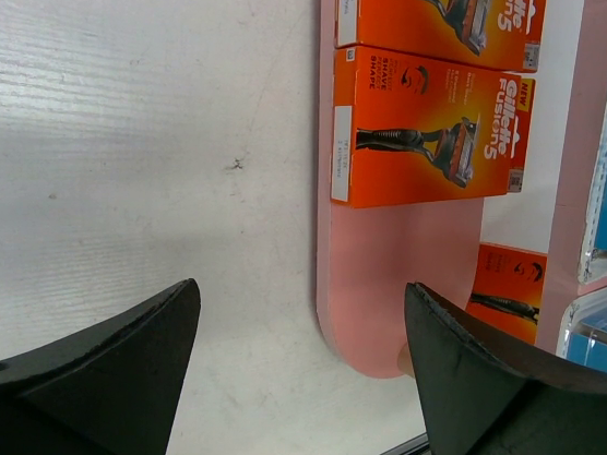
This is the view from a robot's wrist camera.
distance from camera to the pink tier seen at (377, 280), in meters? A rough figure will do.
0.34 meters

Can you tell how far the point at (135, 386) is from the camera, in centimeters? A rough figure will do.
10 centimeters

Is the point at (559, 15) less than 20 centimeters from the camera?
no

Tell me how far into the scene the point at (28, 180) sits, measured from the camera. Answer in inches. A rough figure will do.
9 inches

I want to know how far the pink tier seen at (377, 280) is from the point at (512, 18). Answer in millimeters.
232 millimeters

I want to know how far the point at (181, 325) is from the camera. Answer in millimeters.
130 millimeters

